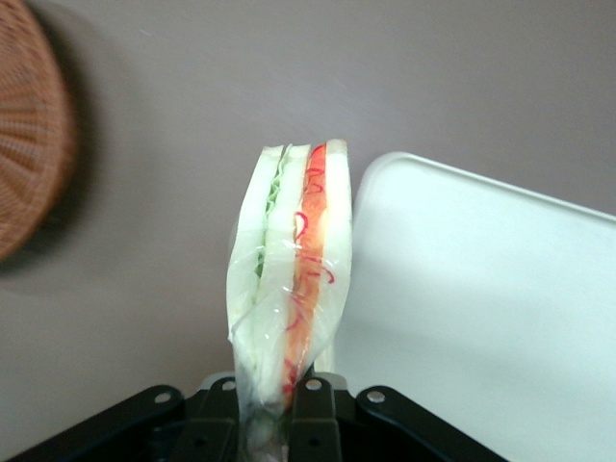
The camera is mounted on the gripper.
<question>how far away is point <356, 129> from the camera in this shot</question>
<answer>34.5 cm.</answer>
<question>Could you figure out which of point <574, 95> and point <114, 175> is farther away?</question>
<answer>Point <114, 175>.</answer>
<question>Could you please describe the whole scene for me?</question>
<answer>A black gripper at the bottom of the view is holding a wedge-shaped sandwich in clear wrapping, with green and orange-red layers showing between the white ones. A white tray with a rounded corner lies to the right, and part of a round brown wicker item is visible on the left. They are all set against a plain grey surface.</answer>
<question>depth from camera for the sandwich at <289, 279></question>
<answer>14.3 cm.</answer>
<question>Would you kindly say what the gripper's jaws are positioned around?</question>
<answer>The wrapped sandwich</answer>
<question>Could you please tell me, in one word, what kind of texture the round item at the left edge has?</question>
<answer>Woven</answer>
